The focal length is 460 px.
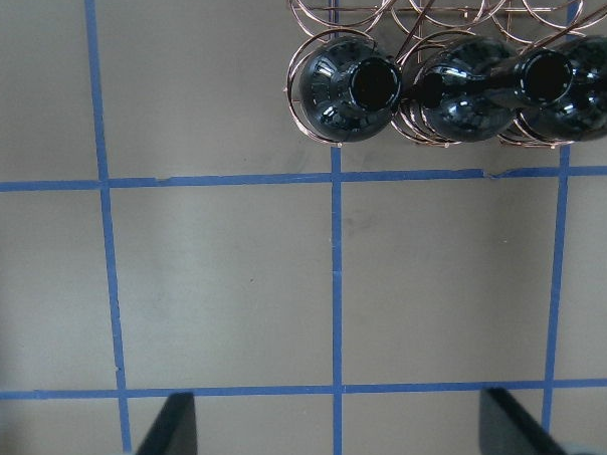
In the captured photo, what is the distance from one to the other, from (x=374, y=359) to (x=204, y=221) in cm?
24.0

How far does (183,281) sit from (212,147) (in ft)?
0.487

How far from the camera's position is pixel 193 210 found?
0.490 metres

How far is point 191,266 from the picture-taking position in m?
0.501

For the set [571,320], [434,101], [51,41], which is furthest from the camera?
[571,320]

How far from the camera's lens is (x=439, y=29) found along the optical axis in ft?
1.495

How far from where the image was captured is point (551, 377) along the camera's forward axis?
518mm

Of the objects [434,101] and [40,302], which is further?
[40,302]

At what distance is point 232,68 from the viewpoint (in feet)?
1.524

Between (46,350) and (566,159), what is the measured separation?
597mm

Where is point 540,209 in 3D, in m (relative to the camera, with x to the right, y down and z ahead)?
(0.248, -0.019, 0.486)

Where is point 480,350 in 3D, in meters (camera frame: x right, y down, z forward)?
(0.196, 0.135, 0.513)

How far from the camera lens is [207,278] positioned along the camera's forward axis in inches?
19.79

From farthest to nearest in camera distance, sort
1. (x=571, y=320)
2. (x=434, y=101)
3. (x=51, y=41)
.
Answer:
(x=571, y=320), (x=51, y=41), (x=434, y=101)

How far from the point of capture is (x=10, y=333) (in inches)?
20.32

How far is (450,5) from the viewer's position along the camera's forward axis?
1.481 ft

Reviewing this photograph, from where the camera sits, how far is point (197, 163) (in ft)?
1.580

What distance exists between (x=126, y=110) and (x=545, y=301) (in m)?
0.487

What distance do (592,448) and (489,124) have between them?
1.456 ft

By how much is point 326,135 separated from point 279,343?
0.260 m

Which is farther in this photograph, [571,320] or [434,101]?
[571,320]

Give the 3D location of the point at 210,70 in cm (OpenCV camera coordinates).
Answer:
(-9.3, -15.7, 46.5)

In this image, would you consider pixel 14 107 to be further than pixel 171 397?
No
